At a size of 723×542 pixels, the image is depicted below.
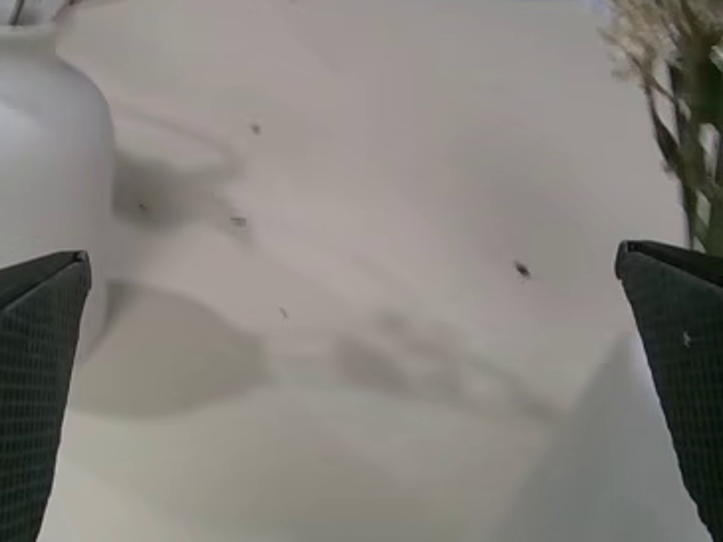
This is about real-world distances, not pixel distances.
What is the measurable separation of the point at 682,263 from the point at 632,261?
0.034 feet

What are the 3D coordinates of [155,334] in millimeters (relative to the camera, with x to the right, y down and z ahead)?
(-88, 27, 332)

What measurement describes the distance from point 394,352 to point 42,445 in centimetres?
27.7

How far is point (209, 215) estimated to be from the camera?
1.339 ft

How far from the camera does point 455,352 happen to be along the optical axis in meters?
0.363

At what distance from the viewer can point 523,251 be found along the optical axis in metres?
0.436

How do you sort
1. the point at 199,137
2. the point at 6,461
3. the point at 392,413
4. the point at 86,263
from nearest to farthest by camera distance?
the point at 6,461 < the point at 86,263 < the point at 392,413 < the point at 199,137

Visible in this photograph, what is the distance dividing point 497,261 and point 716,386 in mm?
342

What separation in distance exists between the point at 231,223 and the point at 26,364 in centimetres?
33.3

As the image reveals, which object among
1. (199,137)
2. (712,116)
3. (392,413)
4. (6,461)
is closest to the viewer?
(6,461)

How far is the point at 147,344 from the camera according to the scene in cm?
32.7

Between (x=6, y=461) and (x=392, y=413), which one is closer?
(x=6, y=461)

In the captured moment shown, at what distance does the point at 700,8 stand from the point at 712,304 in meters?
0.089

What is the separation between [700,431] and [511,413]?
253mm

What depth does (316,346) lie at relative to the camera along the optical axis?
0.348 metres

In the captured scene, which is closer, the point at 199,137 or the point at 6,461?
the point at 6,461

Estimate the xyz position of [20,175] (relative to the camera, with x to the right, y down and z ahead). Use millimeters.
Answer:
(-114, -32, 253)

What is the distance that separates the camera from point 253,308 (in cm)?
35.8

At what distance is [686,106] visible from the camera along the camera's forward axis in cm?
16.2

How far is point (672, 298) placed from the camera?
94 millimetres

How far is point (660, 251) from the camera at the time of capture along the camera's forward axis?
9.9 centimetres

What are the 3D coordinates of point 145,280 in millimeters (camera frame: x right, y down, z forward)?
(-100, 4, 357)

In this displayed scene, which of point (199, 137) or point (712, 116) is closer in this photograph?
point (712, 116)
